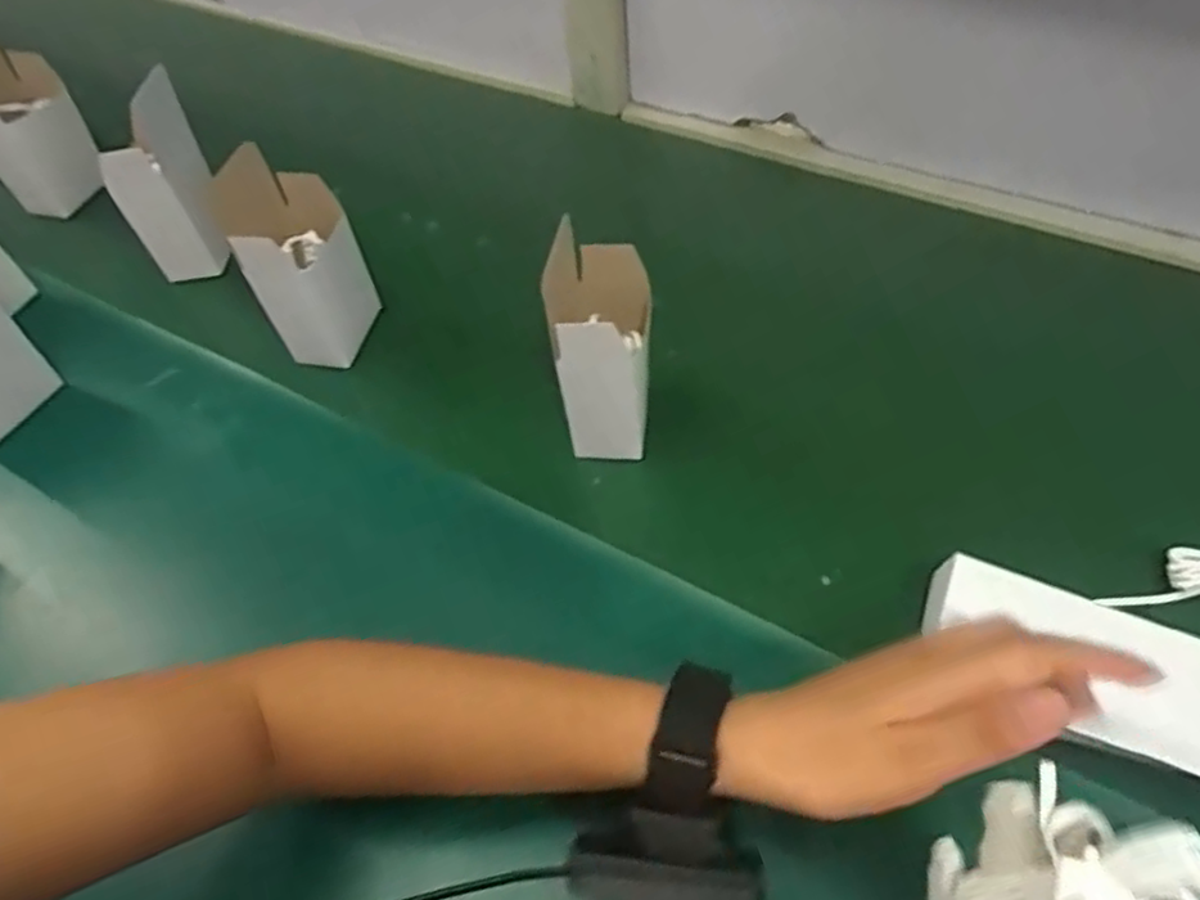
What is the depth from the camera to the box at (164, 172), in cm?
61.8
